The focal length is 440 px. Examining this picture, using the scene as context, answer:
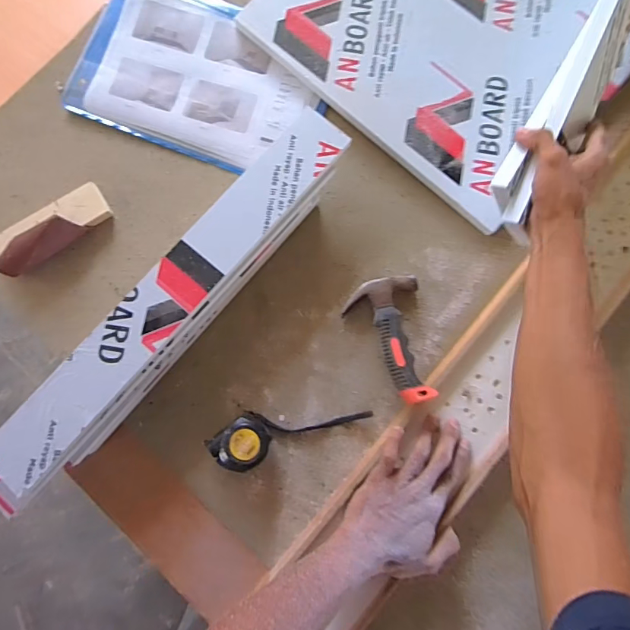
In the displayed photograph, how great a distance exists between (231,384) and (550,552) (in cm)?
36.7

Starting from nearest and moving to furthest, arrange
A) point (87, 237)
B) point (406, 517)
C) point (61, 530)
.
point (406, 517), point (87, 237), point (61, 530)

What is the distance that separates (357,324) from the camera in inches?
23.13

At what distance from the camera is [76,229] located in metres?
0.560

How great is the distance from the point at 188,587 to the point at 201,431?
0.177 m

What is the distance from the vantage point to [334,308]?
59.0 centimetres

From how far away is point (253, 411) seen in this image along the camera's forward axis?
57.0 cm

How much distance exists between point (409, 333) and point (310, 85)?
36.7 cm

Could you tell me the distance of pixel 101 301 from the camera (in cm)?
57.3

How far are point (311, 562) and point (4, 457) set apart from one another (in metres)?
0.348

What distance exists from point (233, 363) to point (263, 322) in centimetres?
6.5

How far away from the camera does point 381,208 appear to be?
0.595m

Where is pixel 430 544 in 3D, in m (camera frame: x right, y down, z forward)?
(0.123, 0.245, 0.513)

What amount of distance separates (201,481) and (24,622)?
1132 millimetres

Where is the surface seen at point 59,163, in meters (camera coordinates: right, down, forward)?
(-0.364, -0.216, 0.589)

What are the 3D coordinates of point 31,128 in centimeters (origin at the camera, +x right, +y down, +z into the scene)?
(-40.3, -26.5, 58.0)

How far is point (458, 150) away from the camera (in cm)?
58.9

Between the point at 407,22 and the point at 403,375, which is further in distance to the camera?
the point at 407,22

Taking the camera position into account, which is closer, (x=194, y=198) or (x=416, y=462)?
(x=416, y=462)

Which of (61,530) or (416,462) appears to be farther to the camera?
(61,530)

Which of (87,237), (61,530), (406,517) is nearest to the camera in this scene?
(406,517)

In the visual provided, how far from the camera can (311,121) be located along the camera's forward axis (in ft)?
1.741

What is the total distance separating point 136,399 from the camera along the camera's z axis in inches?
21.44
